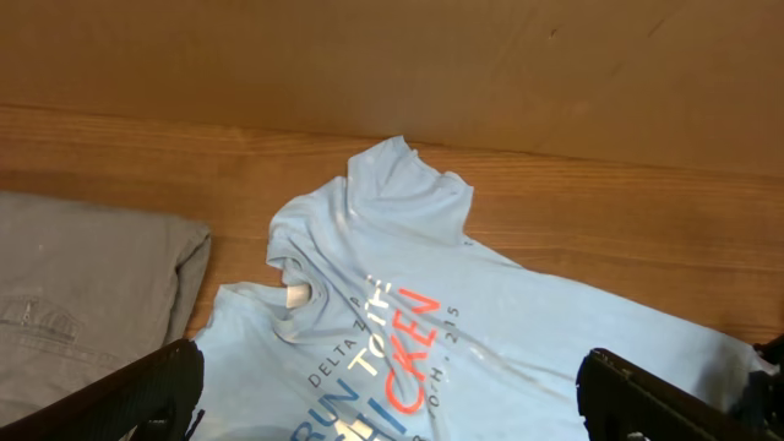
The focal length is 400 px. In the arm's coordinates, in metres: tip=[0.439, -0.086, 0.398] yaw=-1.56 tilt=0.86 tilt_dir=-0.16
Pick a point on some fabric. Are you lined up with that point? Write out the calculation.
Fabric: at (431, 347)
Where the gripper would land if lowered straight down: (326, 379)
Offset right in the picture ≈ 0.128 m
Offset up in the picture ≈ 0.039 m
Picture right, in the arm's axes = (cos(yaw), sin(yaw)) = (cos(-1.56), sin(-1.56)) = (0.011, -1.000)
Picture up, in the arm's axes = (-sin(yaw), cos(yaw)) = (1.000, 0.011)
Move = offset right · picture right + offset up · picture up = 0.128 · (0.011, -1.000) + 0.039 · (1.000, 0.011) = (0.040, -0.128) m
Target = tip + move = (0.439, -0.086) + (0.040, -0.128) = (0.479, -0.214) m
Distance to move = √(0.040² + (-0.128)²) = 0.134 m
Lined up (within 0.02 m)? 0.134 ≥ 0.02, so no
